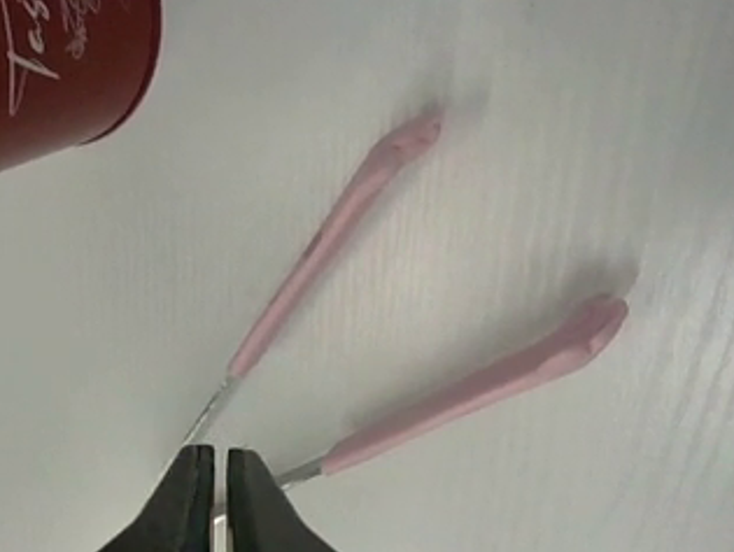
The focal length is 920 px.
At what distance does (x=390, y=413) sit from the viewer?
271 millimetres

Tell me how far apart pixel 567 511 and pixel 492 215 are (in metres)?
0.086

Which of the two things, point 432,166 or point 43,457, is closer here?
point 432,166

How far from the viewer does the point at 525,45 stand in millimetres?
222

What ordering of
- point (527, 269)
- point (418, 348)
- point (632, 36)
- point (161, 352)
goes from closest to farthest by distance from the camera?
point (632, 36) < point (527, 269) < point (418, 348) < point (161, 352)

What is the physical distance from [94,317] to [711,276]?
192mm

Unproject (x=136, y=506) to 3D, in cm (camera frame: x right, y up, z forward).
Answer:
(-8.7, -8.7, 33.1)

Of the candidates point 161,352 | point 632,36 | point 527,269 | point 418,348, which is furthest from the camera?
point 161,352

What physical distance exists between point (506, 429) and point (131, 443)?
5.49 inches

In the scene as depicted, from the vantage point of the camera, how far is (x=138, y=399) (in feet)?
1.019

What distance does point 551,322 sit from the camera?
24.2 cm

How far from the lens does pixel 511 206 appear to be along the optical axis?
0.774ft

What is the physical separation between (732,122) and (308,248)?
0.358 ft

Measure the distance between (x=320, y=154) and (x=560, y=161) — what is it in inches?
2.49

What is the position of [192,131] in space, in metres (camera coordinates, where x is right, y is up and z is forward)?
(-0.051, 0.042, 0.265)

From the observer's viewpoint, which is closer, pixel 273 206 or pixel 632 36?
pixel 632 36

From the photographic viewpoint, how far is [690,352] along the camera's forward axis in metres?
0.231

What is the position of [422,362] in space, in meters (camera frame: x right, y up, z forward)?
(0.015, -0.024, 0.261)

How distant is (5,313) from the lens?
324mm

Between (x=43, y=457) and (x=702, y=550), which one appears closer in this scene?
(x=702, y=550)

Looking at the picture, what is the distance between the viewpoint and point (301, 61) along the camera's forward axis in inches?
9.64

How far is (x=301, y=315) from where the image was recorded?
0.272m

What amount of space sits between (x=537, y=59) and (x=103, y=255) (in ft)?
0.495
